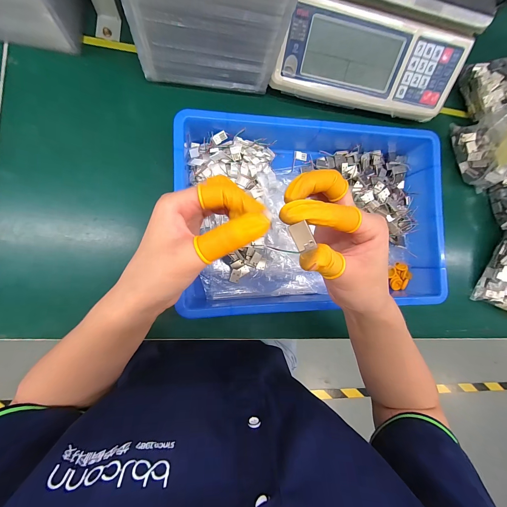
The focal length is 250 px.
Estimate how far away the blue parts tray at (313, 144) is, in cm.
34.5
